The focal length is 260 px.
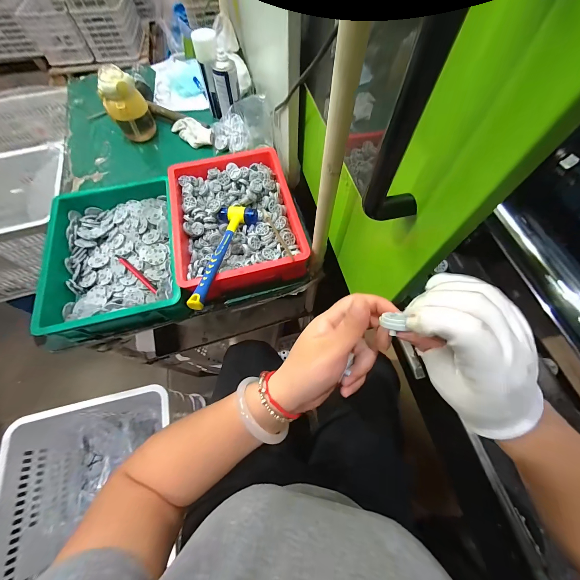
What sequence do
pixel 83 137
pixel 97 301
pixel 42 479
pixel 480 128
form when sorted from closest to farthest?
pixel 480 128 → pixel 97 301 → pixel 42 479 → pixel 83 137

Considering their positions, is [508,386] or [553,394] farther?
[553,394]

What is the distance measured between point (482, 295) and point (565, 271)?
362mm

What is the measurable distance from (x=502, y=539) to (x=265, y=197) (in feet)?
2.283

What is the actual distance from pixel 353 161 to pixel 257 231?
0.296 meters

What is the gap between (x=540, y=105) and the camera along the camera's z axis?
0.474ft

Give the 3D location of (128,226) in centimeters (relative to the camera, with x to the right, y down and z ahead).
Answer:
(-37.3, -14.7, 59.2)

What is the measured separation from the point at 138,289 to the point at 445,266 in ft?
2.114

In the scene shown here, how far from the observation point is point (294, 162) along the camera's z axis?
66.4 centimetres

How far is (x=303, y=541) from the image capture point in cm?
20.2

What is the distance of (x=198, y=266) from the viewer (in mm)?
550

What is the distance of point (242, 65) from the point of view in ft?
2.988

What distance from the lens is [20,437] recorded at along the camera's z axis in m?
0.604

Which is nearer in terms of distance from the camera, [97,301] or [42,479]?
[97,301]

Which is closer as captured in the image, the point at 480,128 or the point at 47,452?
the point at 480,128

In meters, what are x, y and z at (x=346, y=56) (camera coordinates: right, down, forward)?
(0.052, -0.216, 0.238)

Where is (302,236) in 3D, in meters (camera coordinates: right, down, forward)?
(0.025, -0.109, 0.529)

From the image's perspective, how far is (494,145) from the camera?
0.174m

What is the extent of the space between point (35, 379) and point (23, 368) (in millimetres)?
92

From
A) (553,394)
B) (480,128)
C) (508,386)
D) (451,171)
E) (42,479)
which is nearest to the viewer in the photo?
(508,386)

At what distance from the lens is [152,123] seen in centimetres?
79.5

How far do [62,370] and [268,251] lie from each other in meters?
1.402

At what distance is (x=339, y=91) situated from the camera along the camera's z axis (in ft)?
0.866
